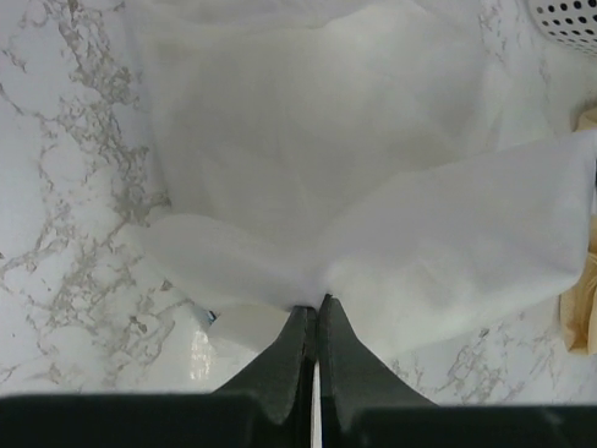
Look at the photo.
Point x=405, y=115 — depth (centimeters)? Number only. 34.2
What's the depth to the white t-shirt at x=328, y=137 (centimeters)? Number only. 32.1
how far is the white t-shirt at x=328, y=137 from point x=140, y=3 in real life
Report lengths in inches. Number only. 5.2
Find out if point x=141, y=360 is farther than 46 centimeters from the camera Nope.
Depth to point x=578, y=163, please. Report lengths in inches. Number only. 8.7
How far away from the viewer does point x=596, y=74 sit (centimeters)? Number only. 42.5
